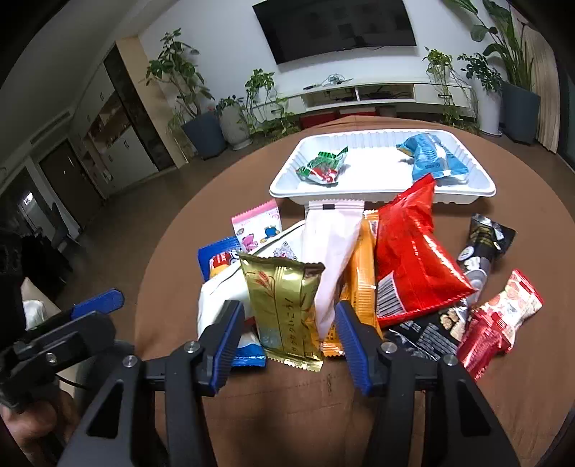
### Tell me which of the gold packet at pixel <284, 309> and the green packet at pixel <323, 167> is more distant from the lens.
green packet

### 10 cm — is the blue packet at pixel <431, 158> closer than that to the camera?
no

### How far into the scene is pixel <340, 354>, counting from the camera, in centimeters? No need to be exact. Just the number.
13

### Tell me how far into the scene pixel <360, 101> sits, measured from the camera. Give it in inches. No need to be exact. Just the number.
56

